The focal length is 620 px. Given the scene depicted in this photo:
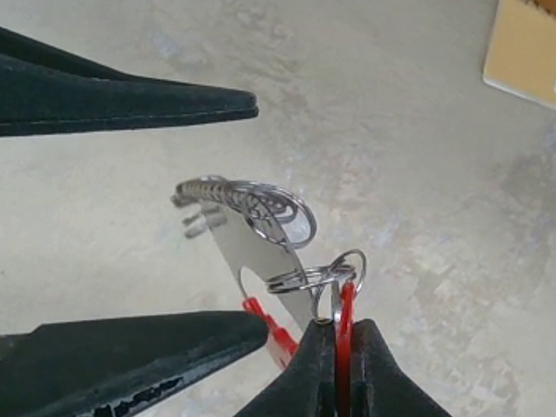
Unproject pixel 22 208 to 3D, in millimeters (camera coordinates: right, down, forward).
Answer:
(-174, 1, 449)

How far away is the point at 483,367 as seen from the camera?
0.540 meters

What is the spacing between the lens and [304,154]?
49.8 cm

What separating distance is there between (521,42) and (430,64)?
0.090 metres

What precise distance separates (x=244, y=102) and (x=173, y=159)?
1.123 feet

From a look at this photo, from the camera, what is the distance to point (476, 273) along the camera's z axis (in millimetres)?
537

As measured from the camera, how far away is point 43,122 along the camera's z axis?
0.363ft

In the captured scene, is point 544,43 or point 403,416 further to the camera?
point 544,43

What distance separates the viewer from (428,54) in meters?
0.523

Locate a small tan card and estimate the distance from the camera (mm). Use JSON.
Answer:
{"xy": [539, 53], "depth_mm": 540}

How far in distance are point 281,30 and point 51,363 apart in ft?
1.317

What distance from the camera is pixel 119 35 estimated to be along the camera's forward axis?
465 millimetres

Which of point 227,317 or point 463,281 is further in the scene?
point 463,281

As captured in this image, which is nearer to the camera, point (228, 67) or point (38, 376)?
point (38, 376)

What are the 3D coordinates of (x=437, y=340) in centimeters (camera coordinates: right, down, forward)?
(14.0, 11.5, 52.8)

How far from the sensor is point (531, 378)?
553mm

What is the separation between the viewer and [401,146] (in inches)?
20.39

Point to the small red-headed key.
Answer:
[346, 309]

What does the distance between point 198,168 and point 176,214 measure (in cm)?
3.8
